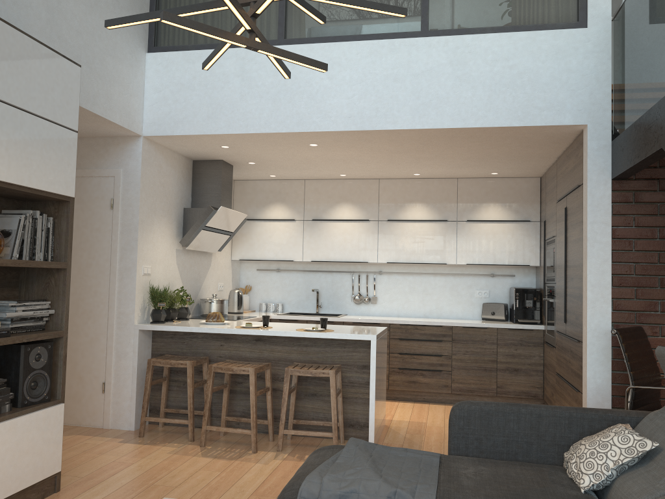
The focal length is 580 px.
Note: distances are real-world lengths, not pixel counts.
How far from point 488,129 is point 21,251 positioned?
321 cm

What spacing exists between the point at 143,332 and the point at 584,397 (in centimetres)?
342

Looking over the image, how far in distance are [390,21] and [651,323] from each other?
290 centimetres

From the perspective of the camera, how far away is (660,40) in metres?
3.25

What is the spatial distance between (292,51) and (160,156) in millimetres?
1507

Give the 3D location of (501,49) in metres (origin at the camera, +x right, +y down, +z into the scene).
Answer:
(1.24, -1.47, 4.23)

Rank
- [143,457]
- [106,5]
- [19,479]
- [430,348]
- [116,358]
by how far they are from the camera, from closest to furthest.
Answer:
[19,479], [143,457], [106,5], [116,358], [430,348]

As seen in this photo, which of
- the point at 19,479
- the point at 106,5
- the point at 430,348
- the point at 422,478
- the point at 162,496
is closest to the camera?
the point at 422,478

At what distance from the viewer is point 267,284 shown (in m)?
6.98

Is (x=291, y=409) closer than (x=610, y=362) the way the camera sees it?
No

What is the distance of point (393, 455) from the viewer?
270 cm

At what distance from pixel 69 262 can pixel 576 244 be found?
11.6 ft

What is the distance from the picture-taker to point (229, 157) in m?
5.53

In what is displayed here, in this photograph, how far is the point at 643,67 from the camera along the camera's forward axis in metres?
3.54

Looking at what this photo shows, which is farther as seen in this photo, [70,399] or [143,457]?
[70,399]

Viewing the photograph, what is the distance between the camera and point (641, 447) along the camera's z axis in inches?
93.5

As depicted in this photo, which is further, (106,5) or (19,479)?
(106,5)

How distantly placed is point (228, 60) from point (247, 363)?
2421mm

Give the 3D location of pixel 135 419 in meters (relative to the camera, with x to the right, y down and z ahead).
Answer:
(-1.59, 1.37, 4.65)

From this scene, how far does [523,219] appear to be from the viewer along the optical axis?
6136 mm

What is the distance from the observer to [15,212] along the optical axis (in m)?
3.20

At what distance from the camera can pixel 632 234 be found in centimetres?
399

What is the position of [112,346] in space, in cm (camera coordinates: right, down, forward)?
(-179, 79, 470)
